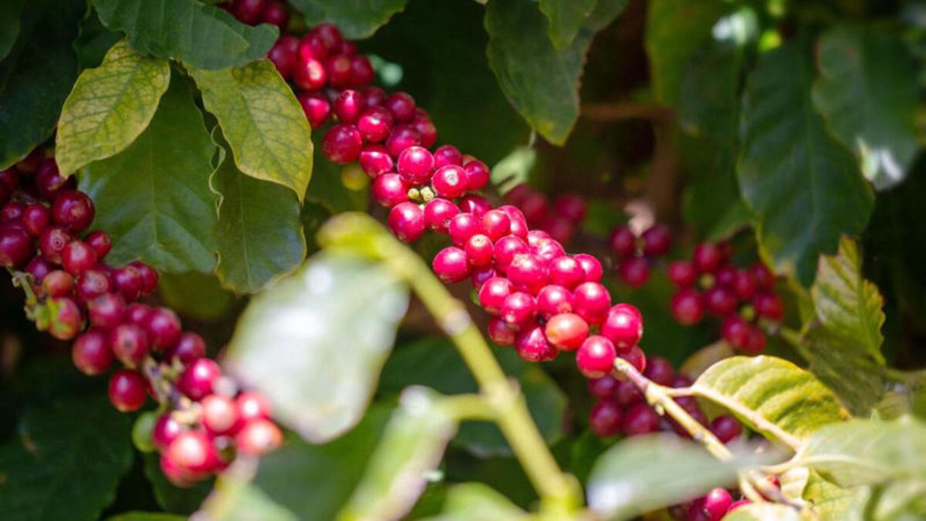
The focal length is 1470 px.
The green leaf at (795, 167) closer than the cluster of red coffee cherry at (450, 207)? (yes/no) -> no
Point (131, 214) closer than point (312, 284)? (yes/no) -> no
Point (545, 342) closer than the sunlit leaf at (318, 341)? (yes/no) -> no
